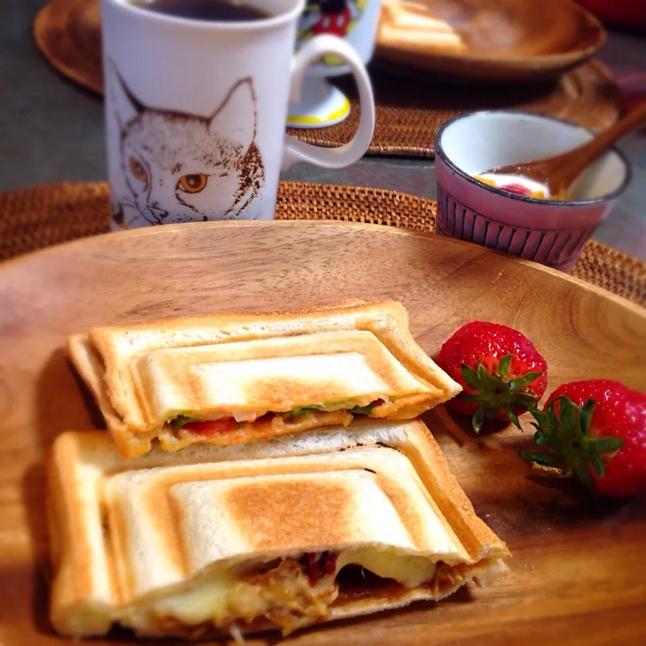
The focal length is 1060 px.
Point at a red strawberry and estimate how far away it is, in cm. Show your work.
Position in the image: (493, 372)
Edges: (453, 334), (533, 407)
Size in pixels = √((533 - 453)² + (407 - 334)²) = 108 px
Real size ≈ 3.6 cm
Distance from the camera = focal length · real size / size in pixels = 1060 · 3.6 / 108 = 35.3 cm
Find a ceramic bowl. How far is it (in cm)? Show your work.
Position in the image: (519, 212)
Edges: (435, 159), (607, 213)
Size in pixels = √((607 - 435)² + (213 - 159)²) = 180 px
Real size ≈ 7.0 cm
Distance from the camera = focal length · real size / size in pixels = 1060 · 7.0 / 180 = 41.2 cm
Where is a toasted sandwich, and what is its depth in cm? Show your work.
Position in the image: (259, 530)
Edges: (54, 544), (478, 520)
Size in pixels = √((478 - 54)² + (544 - 520)²) = 425 px
Real size ≈ 12.0 cm
Distance from the camera = focal length · real size / size in pixels = 1060 · 12.0 / 425 = 29.9 cm
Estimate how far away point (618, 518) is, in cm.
32.8
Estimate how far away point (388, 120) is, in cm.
54.6
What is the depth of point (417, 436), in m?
0.339
